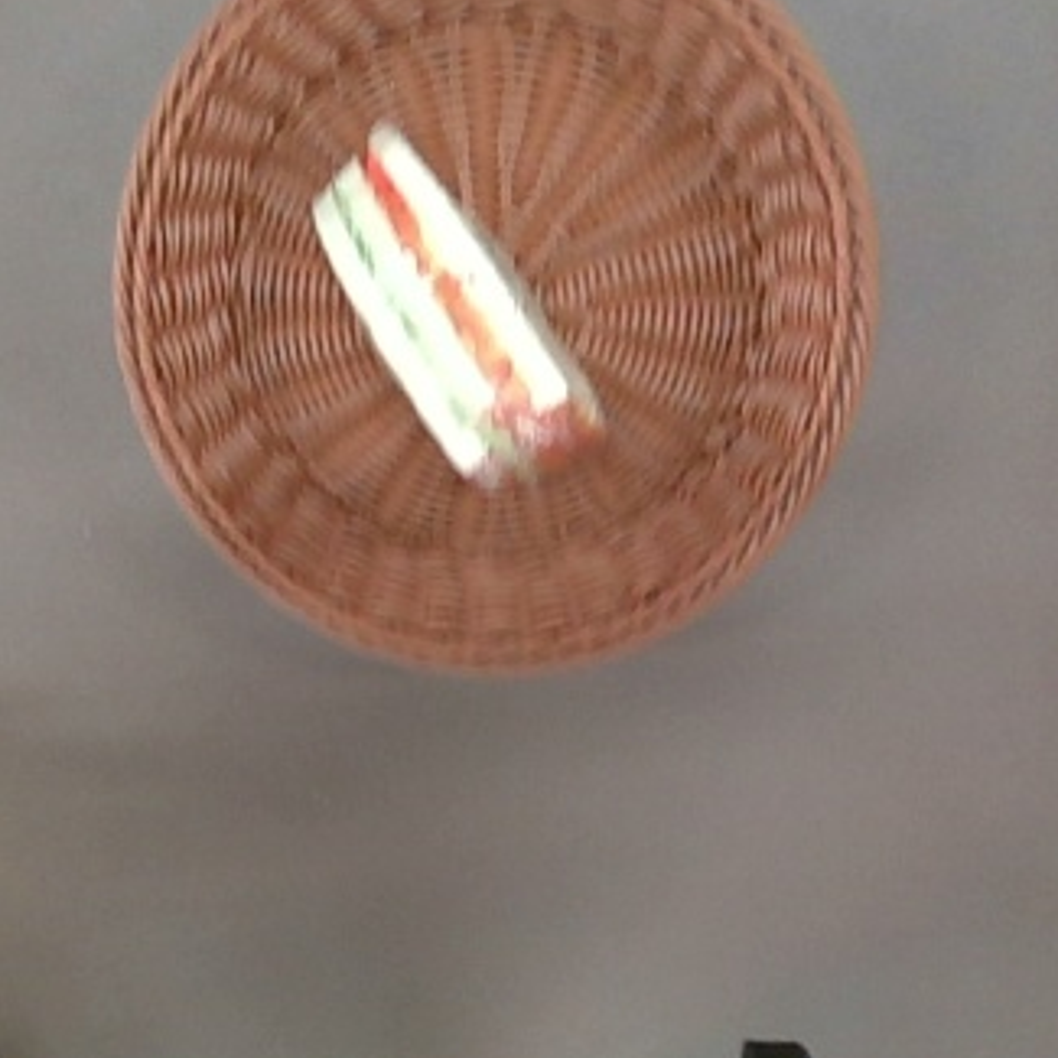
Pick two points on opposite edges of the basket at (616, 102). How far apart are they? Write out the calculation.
Physical size ~ 28.8 cm
Edges: (115, 276), (874, 276)
Size in the image = 874 - 115 = 759 px
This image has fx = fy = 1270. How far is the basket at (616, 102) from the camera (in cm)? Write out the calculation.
Depth = focal length * physical size / size in the image = 1270 * 28.8 / 759 = 48.2 cm
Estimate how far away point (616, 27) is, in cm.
48.6
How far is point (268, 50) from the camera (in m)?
0.471
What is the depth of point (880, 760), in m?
0.602
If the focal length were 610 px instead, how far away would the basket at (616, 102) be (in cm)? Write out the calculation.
Depth = focal length * physical size / size in the image = 610 * 28.8 / 759 = 23.1 cm
